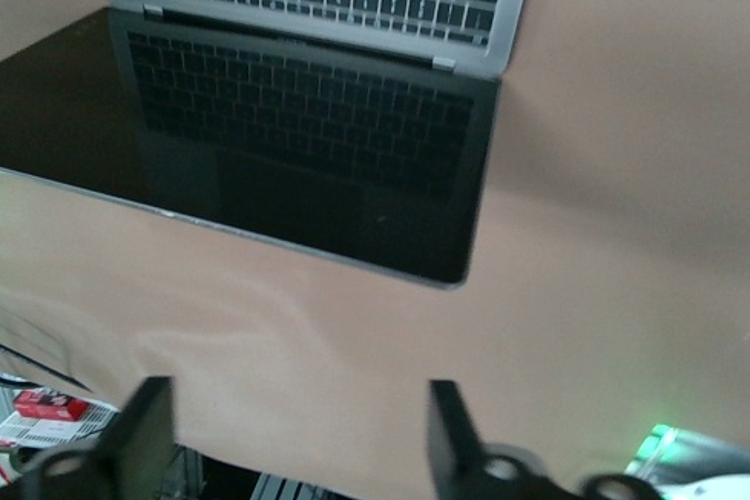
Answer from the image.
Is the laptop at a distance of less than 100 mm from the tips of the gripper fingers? No
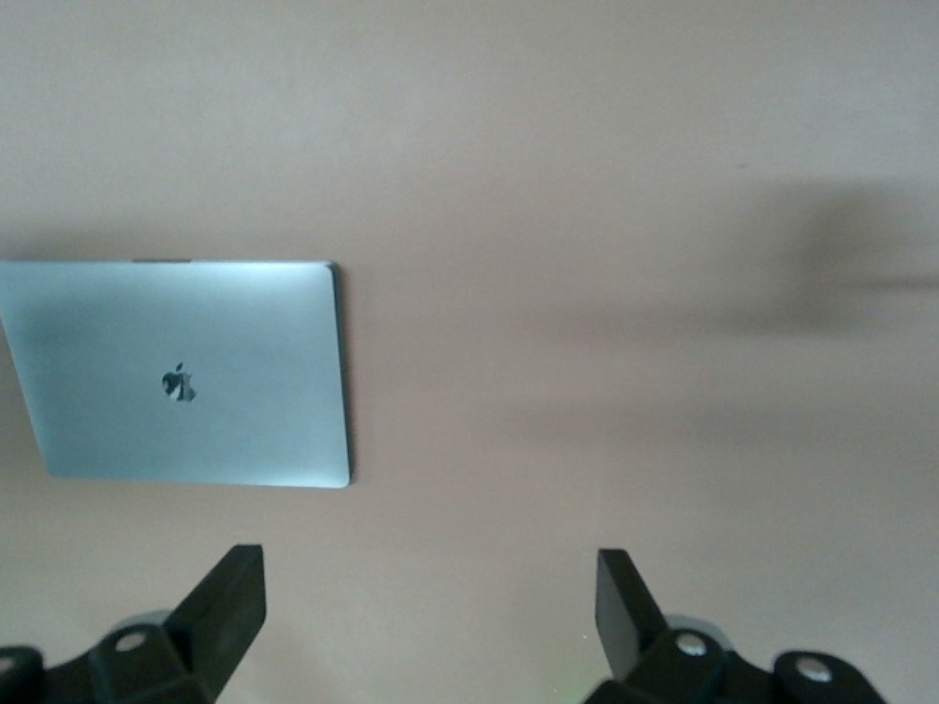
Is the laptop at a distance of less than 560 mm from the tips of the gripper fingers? Yes
